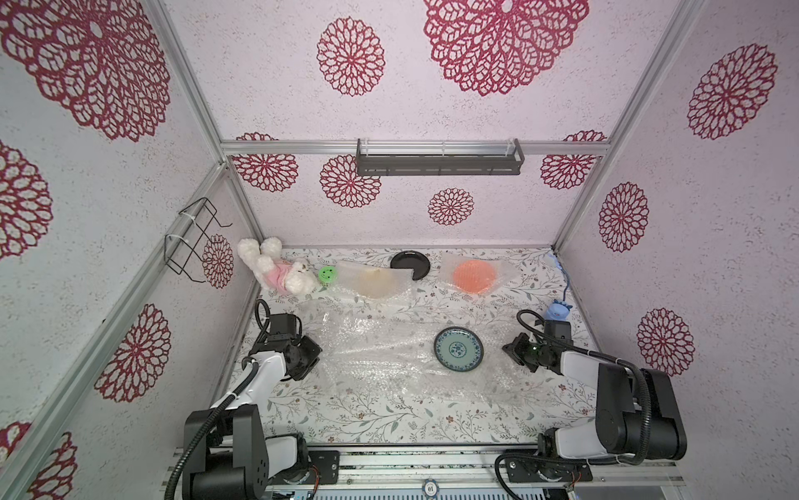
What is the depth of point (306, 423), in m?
0.823
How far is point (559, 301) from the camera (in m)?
0.948
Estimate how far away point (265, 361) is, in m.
0.582
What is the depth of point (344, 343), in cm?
91.9
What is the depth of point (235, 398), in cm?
46.5
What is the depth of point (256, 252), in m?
1.086
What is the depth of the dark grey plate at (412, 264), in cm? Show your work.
True size ≈ 14.1 cm
Endpoints: (396, 255), (429, 272)
Apparent size = √((429 − 396)² + (272 − 255)²) = 37 px
Focal length ≈ 310 px
Depth = focal length × true size ÷ apparent size = 310 × 14.1 ÷ 37 = 118.1 cm
